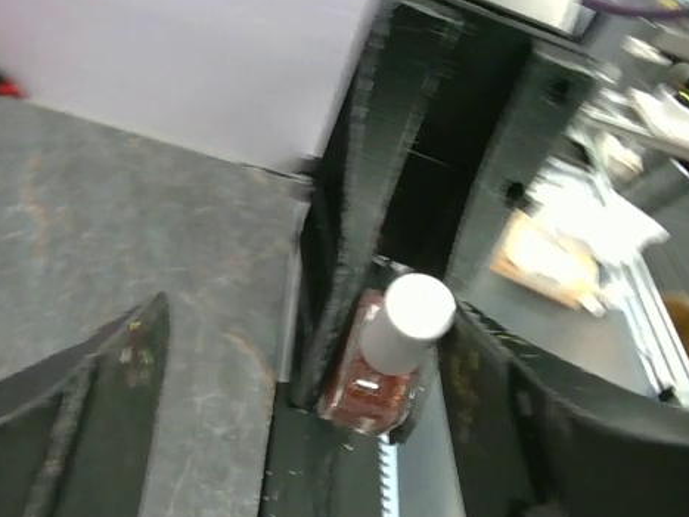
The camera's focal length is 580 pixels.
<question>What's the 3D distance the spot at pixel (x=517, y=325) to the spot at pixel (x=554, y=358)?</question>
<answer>~69.9 centimeters</answer>
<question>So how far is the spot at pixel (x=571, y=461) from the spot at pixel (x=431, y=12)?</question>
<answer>~12.7 centimeters</answer>
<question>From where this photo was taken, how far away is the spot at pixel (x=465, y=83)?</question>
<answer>~18.2 centimeters</answer>
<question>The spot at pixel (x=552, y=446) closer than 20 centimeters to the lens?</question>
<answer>Yes</answer>
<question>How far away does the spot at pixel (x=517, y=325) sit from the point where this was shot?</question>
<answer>~77.3 centimeters</answer>
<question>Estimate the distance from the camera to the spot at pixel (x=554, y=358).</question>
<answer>~10.4 centimeters</answer>
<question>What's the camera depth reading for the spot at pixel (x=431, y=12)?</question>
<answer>~15.9 centimeters</answer>
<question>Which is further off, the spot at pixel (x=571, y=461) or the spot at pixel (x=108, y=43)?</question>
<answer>The spot at pixel (x=108, y=43)</answer>
